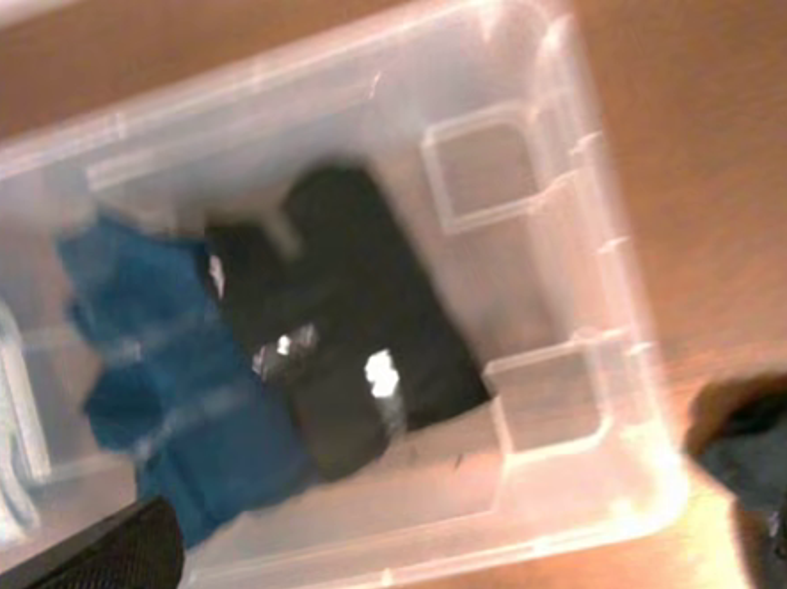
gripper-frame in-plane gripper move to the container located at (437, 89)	left: 1.3 cm; up: 5.1 cm
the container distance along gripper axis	32.6 cm
